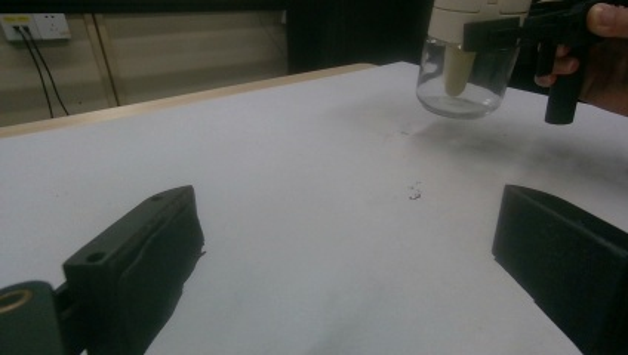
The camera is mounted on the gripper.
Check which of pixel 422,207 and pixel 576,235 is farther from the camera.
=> pixel 422,207
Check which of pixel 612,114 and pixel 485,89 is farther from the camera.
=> pixel 612,114
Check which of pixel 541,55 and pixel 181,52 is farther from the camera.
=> pixel 181,52
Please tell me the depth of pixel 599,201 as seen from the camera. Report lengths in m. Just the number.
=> 0.272
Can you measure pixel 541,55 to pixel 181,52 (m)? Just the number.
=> 1.506
